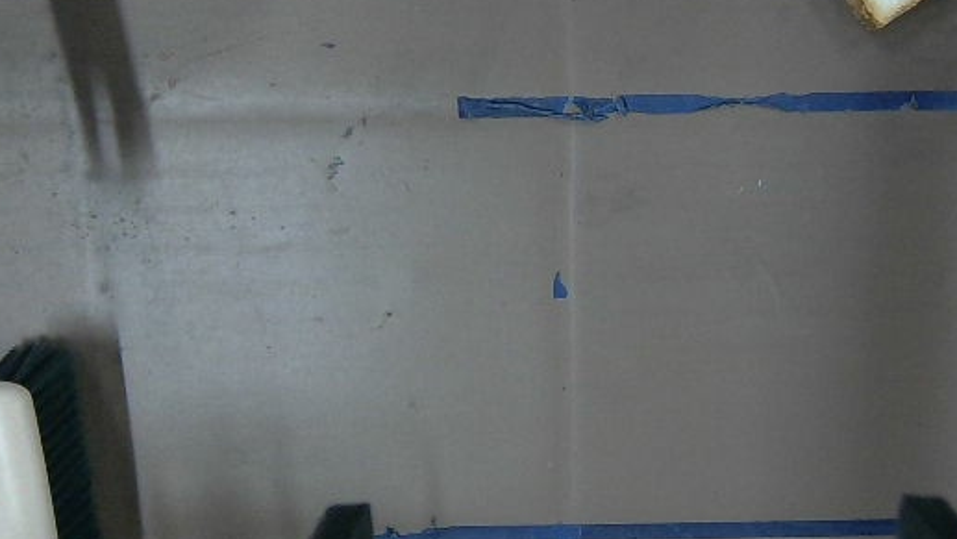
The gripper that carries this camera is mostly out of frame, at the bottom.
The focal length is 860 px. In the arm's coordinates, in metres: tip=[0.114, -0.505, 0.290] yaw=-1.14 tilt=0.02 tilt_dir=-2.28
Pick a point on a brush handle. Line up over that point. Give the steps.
Brush handle: at (10, 478)
Where the gripper would land: (586, 247)
Error right in the picture: about -0.286 m
Error up in the picture: about -0.101 m
Picture right, in the arm's axes = (cos(yaw), sin(yaw)) = (cos(-1.14), sin(-1.14)) = (0.418, -0.909)
Picture up, in the arm's axes = (-sin(yaw), cos(yaw)) = (0.909, 0.418)
Move = error right * picture right + error up * picture up = -0.286 * (0.418, -0.909) + (-0.101) * (0.909, 0.418) = (-0.211, 0.218) m
Goal = tip + move = (0.114, -0.505) + (-0.211, 0.218) = (-0.097, -0.287) m
Length of the move = sqrt((-0.211)^2 + 0.218^2) = 0.303 m
Lined up already (within 0.02 m)? 0.303 >= 0.02, so no
